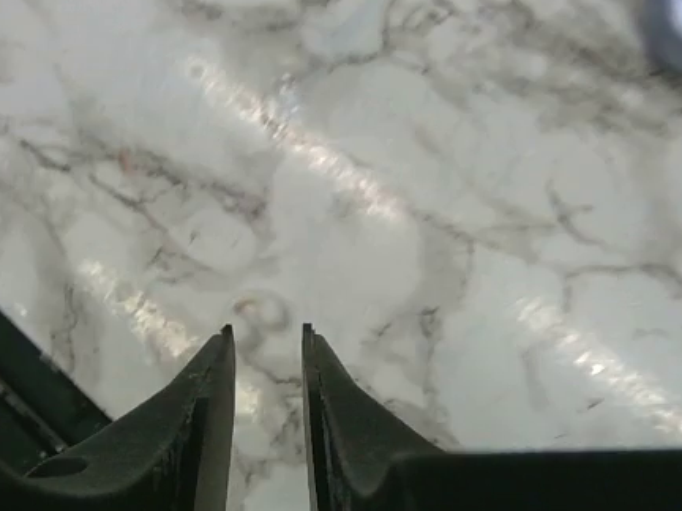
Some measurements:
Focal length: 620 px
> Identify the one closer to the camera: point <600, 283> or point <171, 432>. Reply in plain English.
Comparing point <600, 283> with point <171, 432>, the nearer to the camera is point <171, 432>.
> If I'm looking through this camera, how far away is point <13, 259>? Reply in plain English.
The picture puts point <13, 259> at a depth of 0.281 m.
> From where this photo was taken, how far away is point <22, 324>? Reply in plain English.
The range from the camera to point <22, 324> is 0.277 m.
